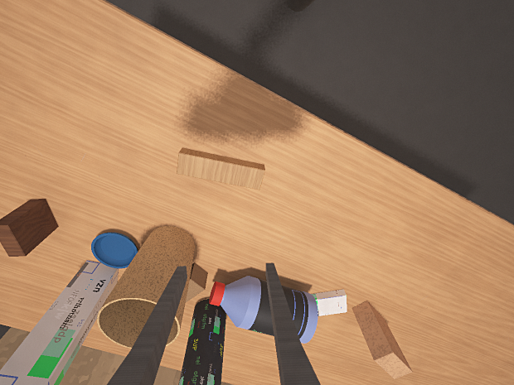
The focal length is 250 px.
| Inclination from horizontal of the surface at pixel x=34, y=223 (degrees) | 90 |
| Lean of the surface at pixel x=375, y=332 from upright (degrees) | 0 |
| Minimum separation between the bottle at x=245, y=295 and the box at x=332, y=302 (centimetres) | 0.7 |
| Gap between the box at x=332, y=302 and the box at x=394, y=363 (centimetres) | 1.5 |
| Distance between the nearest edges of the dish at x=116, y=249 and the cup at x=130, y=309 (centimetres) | 1.1 |
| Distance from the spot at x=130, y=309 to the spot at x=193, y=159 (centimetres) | 19.0 |
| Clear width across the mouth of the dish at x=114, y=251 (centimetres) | 5.6 |
